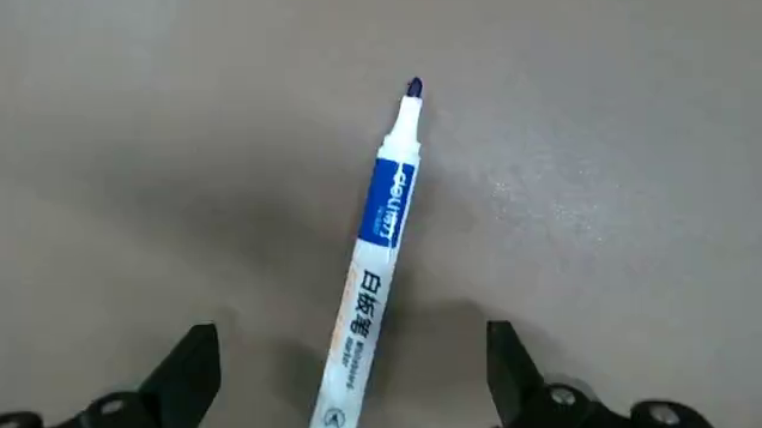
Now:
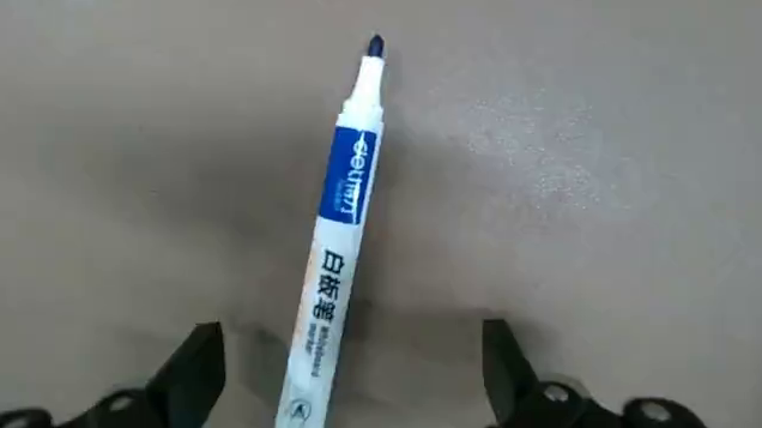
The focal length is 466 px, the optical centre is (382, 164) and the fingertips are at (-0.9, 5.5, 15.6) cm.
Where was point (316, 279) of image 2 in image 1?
[355, 297]
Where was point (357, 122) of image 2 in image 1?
[396, 155]
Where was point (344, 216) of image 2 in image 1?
[382, 240]
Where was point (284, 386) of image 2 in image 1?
[319, 397]
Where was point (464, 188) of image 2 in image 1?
[490, 218]
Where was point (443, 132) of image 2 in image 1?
[473, 166]
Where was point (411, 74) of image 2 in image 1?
[445, 114]
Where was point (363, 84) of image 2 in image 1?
[403, 121]
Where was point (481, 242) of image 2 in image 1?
[505, 267]
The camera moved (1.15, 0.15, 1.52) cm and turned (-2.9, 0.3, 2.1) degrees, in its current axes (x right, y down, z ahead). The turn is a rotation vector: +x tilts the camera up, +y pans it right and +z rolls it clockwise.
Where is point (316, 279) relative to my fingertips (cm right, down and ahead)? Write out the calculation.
In image 1: (355, 297)
Lens distortion: small
Without the rotation = (355, 297) rotated by (2.9, -0.3, -2.1) degrees = (357, 273)
Parallax in x = 357 − 316 = 41 px
Pixels from centre = 357 − 382 = -25 px
Depth = (focal length × move right − pixels from centre × move ahead) ÷ parallax = (466 × 1.15 − (-25) × 1.52) ÷ 41 = (535.9 − (-38)) ÷ 41 = 573.9 ÷ 41 = 14.0 cm
Right of the camera = (x − centre x) × depth ÷ focal length = (316 − 382) × 14.0 ÷ 466 = -2.0 cm
Down from the camera = (y − centre y) × depth ÷ focal length = (279 − 164) × 14.0 ÷ 466 = 3.5 cm
Offset = (right, down, depth) − fingertips = (-2.0, 3.5, 14.0) − (-0.9, 5.5, 15.6) = (-1.1, -2.0, -1.6) cm
Between the fingers? no
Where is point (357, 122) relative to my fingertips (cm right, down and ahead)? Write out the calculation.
In image 1: (396, 155)
Lens distortion: small
Without the rotation = (396, 155) rotated by (2.9, -0.3, -2.1) degrees = (393, 131)
Parallax in x = 393 − 357 = 36 px
Pixels from centre = 393 − 382 = 11 px
Depth = (focal length × move right − pixels from centre × move ahead) ÷ parallax = (466 × 1.15 − 11 × 1.52) ÷ 36 = (535.9 − 16.72) ÷ 36 = 519.18 ÷ 36 = 14.4 cm
Right of the camera = (x − centre x) × depth ÷ focal length = (357 − 382) × 14.4 ÷ 466 = -0.8 cm
Down from the camera = (y − centre y) × depth ÷ focal length = (122 − 164) × 14.4 ÷ 466 = -1.3 cm
Offset = (right, down, depth) − fingertips = (-0.8, -1.3, 14.4) − (-0.9, 5.5, 15.6) = (0.1, -6.8, -1.2) cm
Between the fingers? no
